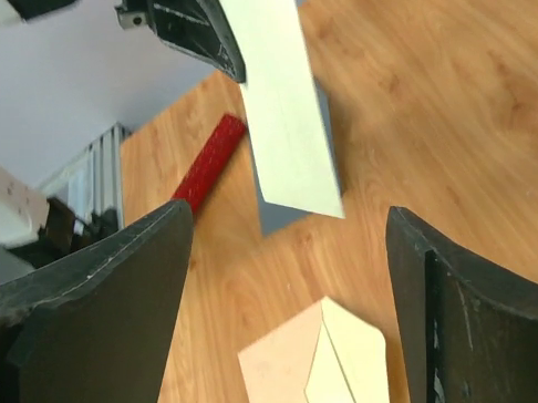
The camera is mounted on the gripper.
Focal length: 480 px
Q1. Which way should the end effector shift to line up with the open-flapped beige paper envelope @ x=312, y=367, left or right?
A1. Right.

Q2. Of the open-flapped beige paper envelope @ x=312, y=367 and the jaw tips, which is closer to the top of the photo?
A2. The jaw tips.

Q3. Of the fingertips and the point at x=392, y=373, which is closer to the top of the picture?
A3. The fingertips.

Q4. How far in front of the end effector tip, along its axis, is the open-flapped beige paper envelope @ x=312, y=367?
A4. 57 mm.

